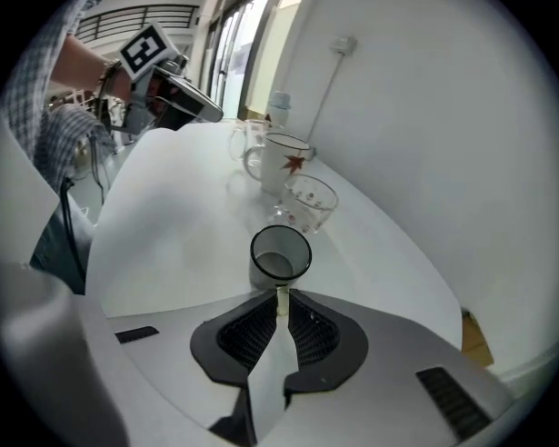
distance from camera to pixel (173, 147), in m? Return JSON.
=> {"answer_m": 0.311}
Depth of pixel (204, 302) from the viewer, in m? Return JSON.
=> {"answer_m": 0.113}
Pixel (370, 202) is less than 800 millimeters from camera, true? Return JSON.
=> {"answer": true}
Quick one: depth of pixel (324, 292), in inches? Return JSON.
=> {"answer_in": 5.8}
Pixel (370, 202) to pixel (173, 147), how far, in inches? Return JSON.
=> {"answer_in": 23.0}
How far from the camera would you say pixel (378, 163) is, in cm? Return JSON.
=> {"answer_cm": 40.3}
